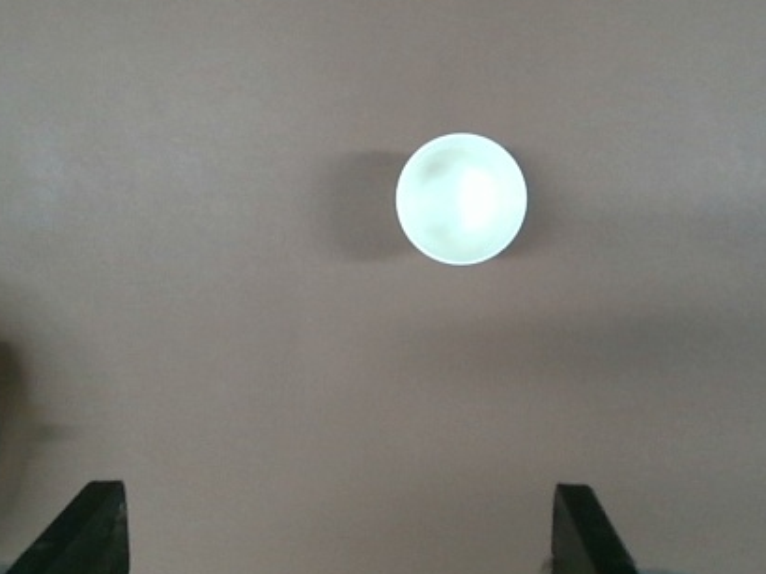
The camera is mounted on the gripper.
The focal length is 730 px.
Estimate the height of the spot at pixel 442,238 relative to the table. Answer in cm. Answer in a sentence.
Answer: It's 3.4 cm up.
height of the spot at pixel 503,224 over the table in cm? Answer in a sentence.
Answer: Its height is 3.9 cm.
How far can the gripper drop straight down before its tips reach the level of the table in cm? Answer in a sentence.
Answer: I'd estimate 35.0 cm.
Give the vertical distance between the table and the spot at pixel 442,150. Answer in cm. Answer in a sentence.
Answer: Its height is 3.1 cm.
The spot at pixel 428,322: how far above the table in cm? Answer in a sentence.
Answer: It's 0.0 cm up.
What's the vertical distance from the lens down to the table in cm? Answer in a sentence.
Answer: The camera is at 50.9 cm.
